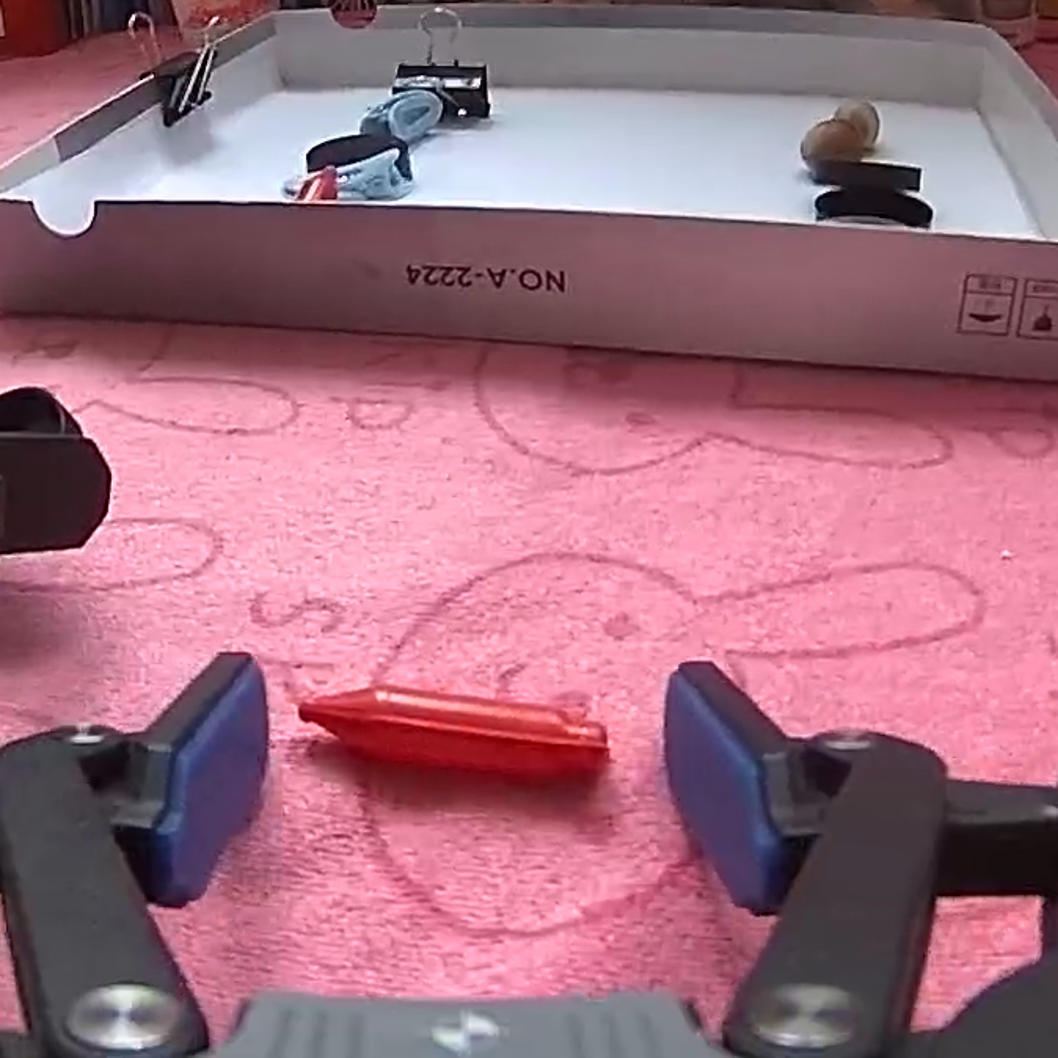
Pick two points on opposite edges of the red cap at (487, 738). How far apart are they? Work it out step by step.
True span ≈ 4.7 cm
Edge pixels: (297, 714), (610, 754)
Span in pixels = sqrt((610 - 297)^2 + (754 - 714)^2) = 316 px
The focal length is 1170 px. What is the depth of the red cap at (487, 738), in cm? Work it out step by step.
Depth = focal length * true span / span in pixels = 1170 * 4.7 / 316 = 17.4 cm
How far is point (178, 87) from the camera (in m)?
0.40
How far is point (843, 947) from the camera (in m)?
0.06
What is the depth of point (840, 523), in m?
0.21
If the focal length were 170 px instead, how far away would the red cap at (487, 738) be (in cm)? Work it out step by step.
Depth = focal length * true span / span in pixels = 170 * 4.7 / 316 = 2.5 cm
